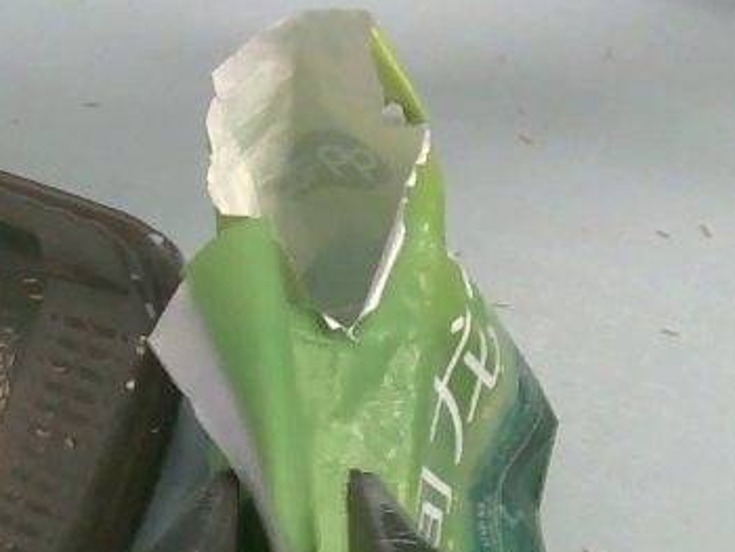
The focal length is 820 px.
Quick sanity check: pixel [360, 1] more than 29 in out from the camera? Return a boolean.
false
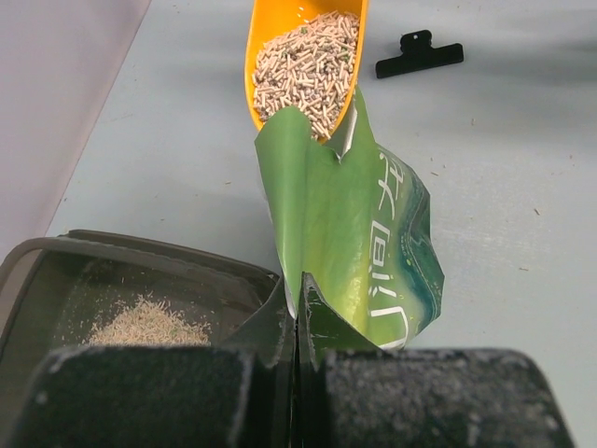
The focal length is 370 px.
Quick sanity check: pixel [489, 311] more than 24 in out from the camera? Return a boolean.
false
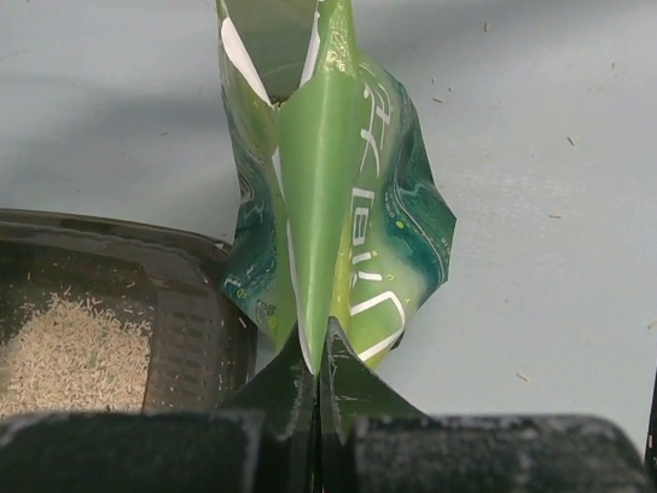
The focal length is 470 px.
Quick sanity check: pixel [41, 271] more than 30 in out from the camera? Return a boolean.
false
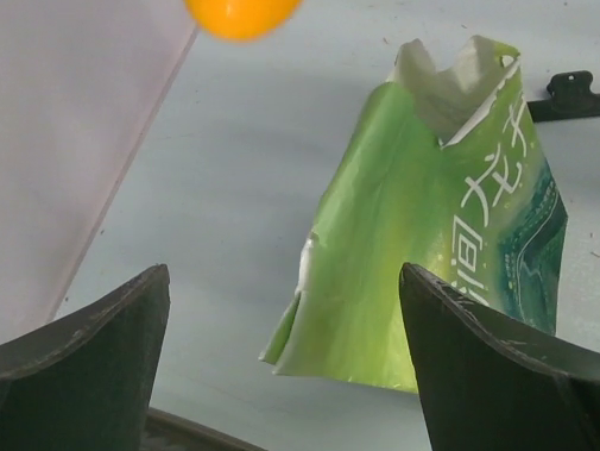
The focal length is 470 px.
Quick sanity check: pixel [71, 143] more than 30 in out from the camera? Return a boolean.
false
